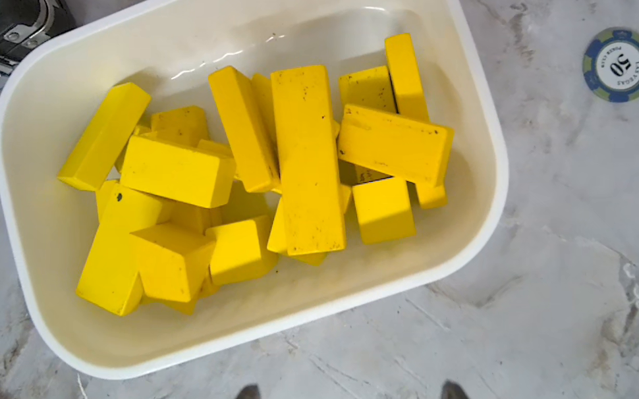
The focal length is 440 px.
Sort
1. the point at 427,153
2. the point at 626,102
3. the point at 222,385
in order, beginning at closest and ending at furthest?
1. the point at 427,153
2. the point at 626,102
3. the point at 222,385

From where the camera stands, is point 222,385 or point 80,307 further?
point 222,385

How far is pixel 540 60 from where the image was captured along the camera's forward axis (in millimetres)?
250

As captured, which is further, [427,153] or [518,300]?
[518,300]

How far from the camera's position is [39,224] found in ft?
0.811

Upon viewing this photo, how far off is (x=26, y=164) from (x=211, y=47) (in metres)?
0.116

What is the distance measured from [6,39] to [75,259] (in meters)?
0.125

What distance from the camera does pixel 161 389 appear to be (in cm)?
29.9

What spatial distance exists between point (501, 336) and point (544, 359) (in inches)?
1.06

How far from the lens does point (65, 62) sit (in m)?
0.239

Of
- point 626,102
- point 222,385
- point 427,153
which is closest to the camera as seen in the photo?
point 427,153

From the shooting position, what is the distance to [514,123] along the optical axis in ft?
0.835

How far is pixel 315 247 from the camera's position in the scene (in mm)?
228

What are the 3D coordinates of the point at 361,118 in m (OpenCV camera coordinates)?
(0.023, -0.041, 0.233)

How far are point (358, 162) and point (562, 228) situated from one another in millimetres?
127

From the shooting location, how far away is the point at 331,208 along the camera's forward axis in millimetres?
226

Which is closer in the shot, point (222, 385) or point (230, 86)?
point (230, 86)

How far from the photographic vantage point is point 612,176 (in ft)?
0.808

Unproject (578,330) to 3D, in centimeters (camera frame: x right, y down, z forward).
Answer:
(15.1, 7.0, 25.4)

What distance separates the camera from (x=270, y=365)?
0.286 metres

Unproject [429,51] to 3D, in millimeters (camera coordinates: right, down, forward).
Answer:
(65, -81, 247)

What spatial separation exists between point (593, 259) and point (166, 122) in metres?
0.263

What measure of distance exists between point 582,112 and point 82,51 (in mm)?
280
